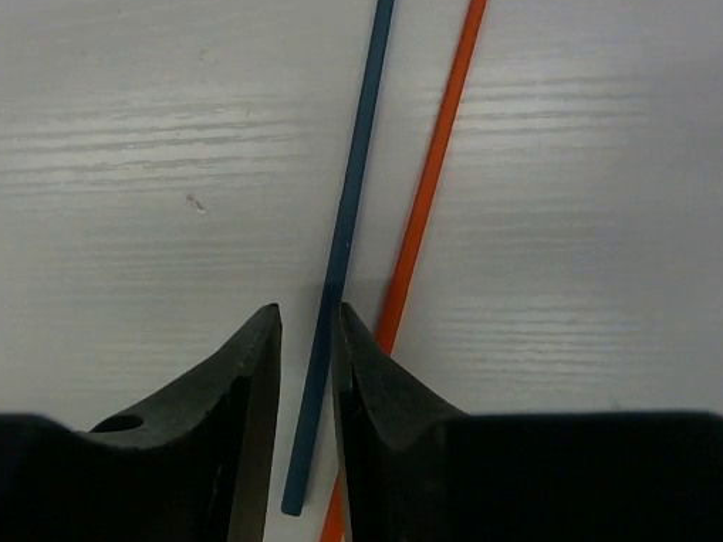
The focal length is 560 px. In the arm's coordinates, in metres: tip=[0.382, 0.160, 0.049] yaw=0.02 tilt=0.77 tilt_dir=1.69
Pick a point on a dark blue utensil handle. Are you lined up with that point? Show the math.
Dark blue utensil handle: at (358, 170)
Spot straight below the gripper: (314, 300)
Error right in the image ≈ 0.013 m
Error up in the image ≈ 0.039 m
Image right, in the arm's axes = (cos(yaw), sin(yaw)) = (cos(0.02), sin(0.02)) = (1.000, 0.020)
Image up, in the arm's axes = (-sin(yaw), cos(yaw)) = (-0.020, 1.000)
Move = error right × image right + error up × image up = 0.013 × (1.000, 0.020) + 0.039 × (-0.020, 1.000) = (0.012, 0.039) m
Goal = tip + move = (0.382, 0.160) + (0.012, 0.039) = (0.394, 0.199) m
Distance to move = √(0.012² + 0.039²) = 0.041 m
Lined up (within 0.02 m)? 0.041 ≥ 0.02, so no
